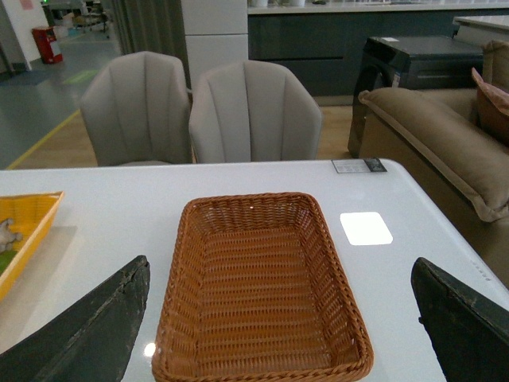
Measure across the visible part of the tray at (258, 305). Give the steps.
Real size ≈ 24.3 cm
Opposite edges: (167, 287), (348, 287)
Size in pixels = 348 − 167 = 181 px
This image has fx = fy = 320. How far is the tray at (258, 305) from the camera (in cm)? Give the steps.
Distance from the camera = focal length × real size ÷ size in pixels = 320 × 24.3 ÷ 181 = 43.0 cm
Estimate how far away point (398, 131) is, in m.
1.360
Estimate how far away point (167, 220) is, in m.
0.656
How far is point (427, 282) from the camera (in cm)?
9.1
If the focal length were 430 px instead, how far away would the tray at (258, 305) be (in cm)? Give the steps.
Distance from the camera = focal length × real size ÷ size in pixels = 430 × 24.3 ÷ 181 = 57.7 cm
